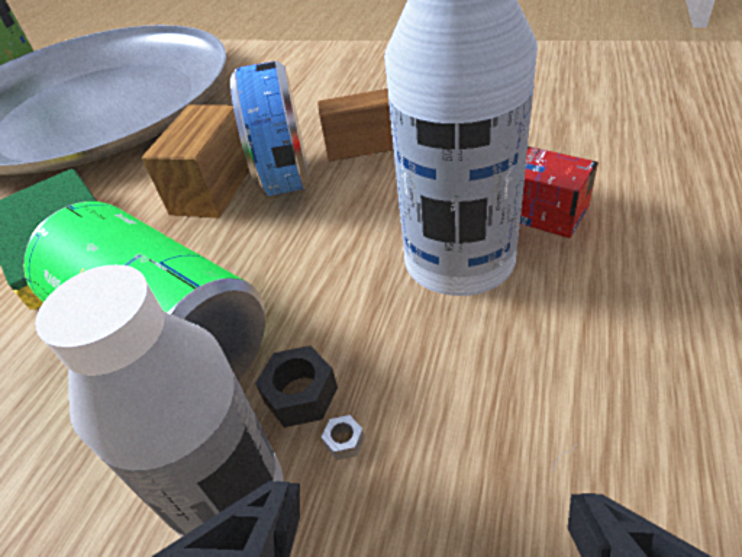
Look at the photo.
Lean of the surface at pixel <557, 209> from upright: 0 degrees
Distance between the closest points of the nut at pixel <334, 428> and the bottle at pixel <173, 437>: 2.1 cm
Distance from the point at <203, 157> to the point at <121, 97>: 24.2 cm
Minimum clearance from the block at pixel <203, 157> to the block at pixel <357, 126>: 5.6 cm
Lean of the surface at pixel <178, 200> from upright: 0 degrees
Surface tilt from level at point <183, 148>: 0 degrees
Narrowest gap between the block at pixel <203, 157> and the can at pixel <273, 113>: 0.5 cm
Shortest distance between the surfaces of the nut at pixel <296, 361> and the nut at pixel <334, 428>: 0.7 cm
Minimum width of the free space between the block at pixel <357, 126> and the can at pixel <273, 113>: 1.6 cm
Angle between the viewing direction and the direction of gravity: 45 degrees
